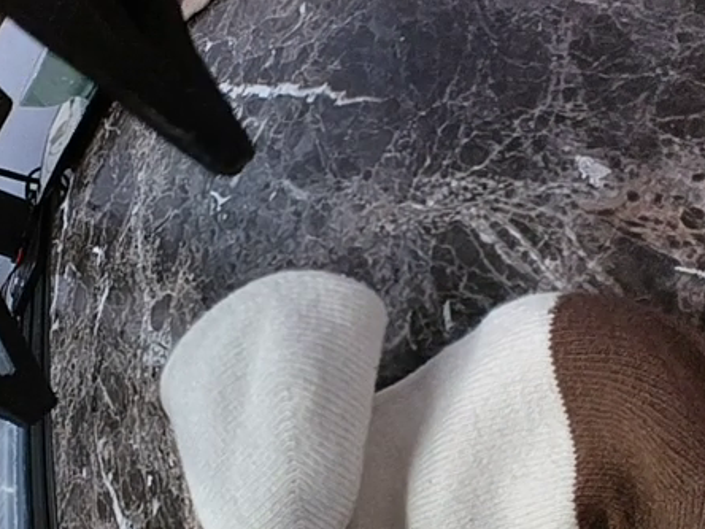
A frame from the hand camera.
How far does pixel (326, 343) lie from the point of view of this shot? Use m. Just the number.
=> 0.083
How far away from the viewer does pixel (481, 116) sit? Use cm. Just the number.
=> 11.9
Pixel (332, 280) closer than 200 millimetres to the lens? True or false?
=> True.
